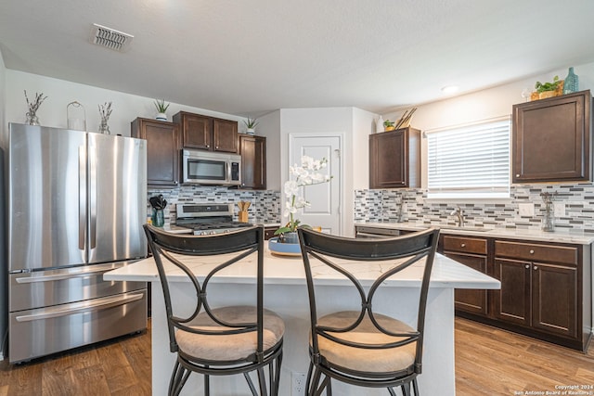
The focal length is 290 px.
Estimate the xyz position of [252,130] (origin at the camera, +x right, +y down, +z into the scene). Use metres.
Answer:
(-0.66, -1.01, 4.38)

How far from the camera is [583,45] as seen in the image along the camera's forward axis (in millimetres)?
2408

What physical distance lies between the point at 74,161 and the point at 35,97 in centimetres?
126

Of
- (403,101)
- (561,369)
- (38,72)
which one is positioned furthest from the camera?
(403,101)

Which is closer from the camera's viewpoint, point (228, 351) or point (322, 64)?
point (228, 351)

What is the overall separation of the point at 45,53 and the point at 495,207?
4641 millimetres

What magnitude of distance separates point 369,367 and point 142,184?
8.27 feet

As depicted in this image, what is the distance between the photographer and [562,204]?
2811 mm

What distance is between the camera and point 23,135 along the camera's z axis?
2.19m

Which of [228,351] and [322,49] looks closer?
[228,351]

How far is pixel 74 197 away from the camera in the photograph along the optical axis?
236cm

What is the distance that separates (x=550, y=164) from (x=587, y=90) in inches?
25.8

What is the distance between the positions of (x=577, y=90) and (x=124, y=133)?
15.3 feet

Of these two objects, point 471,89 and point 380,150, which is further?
point 380,150

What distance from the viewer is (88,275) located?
2.43 meters

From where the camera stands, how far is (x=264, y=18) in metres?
2.04

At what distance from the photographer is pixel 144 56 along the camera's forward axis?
8.39ft

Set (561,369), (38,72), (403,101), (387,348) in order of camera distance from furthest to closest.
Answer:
(403,101), (38,72), (561,369), (387,348)

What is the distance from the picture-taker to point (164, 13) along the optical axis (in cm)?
196

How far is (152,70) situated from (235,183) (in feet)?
5.49

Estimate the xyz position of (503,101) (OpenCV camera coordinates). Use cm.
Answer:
(226, -106, 321)

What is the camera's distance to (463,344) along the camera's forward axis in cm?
247

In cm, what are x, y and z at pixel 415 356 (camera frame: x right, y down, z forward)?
(43, 58, 107)
